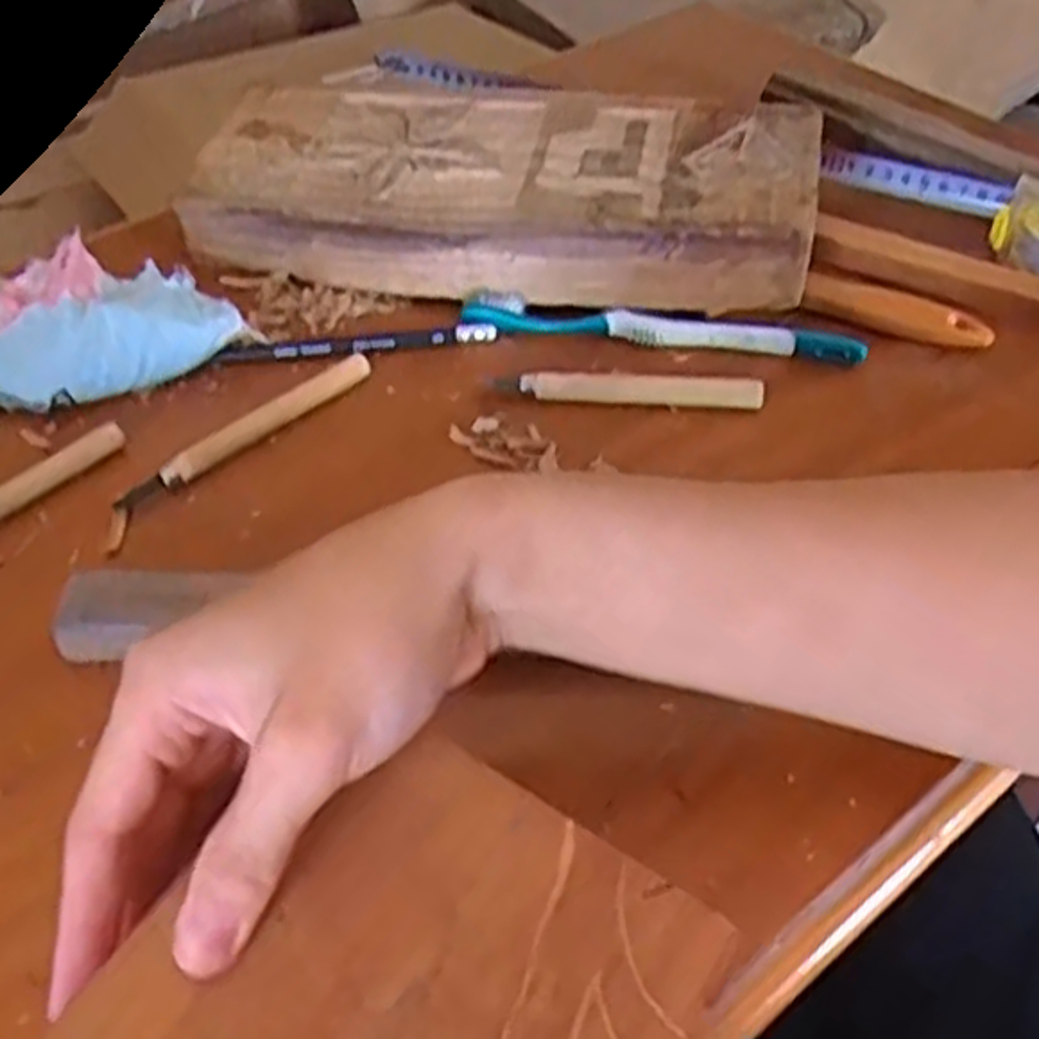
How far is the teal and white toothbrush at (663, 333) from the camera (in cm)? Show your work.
Edge pixels: (461, 308), (866, 355)
Real size parallel to the image plane ≈ 19.2 cm
Size in the image = sqrt((866 - 461)^2 + (355 - 308)^2) = 408 px
Focal length ≈ 1090 px
Distance from the camera = focal length * real size / size in the image = 1090 * 19.2 / 408 = 51.3 cm
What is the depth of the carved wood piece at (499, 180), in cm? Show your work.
Edge pixels: (190, 176), (816, 219)
Real size parallel to the image plane ≈ 31.7 cm
Size in the image = sqrt((816 - 190)^2 + (219 - 176)^2) = 627 px
Distance from the camera = focal length * real size / size in the image = 1090 * 31.7 / 627 = 55.1 cm
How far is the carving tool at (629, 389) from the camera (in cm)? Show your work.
Edge pixels: (494, 383), (764, 394)
Real size parallel to the image plane ≈ 12.1 cm
Size in the image = sqrt((764 - 494)^2 + (394 - 383)^2) = 270 px
Distance from the camera = focal length * real size / size in the image = 1090 * 12.1 / 270 = 48.8 cm
